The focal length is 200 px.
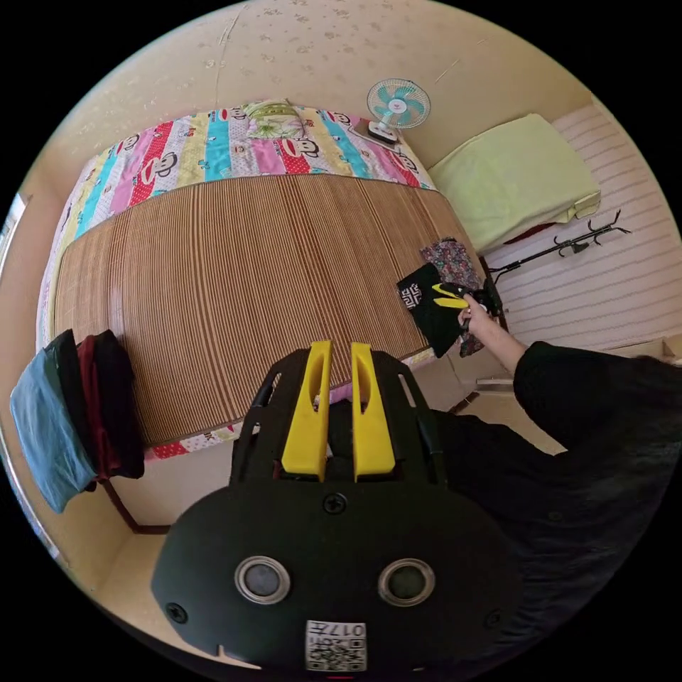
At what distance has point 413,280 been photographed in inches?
26.50

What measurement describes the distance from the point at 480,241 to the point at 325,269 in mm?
1750

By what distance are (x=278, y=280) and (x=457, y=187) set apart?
2068 mm

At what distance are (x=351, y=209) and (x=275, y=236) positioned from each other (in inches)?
12.81

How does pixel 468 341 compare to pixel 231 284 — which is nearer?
pixel 231 284

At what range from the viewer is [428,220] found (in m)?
0.823

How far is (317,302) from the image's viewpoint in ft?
1.861

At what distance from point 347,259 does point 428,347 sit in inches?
16.71

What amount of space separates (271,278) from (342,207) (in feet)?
1.337

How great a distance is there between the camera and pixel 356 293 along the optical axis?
62.1cm

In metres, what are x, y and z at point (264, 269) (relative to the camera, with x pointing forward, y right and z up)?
(0.521, -0.230, 0.220)

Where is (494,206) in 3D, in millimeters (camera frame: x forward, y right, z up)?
(1185, 1317, 1230)

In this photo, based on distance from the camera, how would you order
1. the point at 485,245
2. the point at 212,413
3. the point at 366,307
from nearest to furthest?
the point at 212,413
the point at 366,307
the point at 485,245

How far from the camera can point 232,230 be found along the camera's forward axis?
493mm

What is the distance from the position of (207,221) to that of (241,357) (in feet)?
1.485

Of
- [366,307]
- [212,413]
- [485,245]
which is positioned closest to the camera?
[212,413]

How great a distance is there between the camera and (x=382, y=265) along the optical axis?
26.60 inches

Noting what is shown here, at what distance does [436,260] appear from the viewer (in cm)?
74.4

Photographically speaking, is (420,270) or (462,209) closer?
(420,270)

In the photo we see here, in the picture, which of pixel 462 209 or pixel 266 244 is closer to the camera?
pixel 266 244

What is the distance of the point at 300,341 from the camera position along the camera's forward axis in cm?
53.5

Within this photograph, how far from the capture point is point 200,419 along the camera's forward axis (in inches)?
16.40

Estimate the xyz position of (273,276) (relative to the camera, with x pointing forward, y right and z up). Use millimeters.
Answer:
(528, -204, 198)
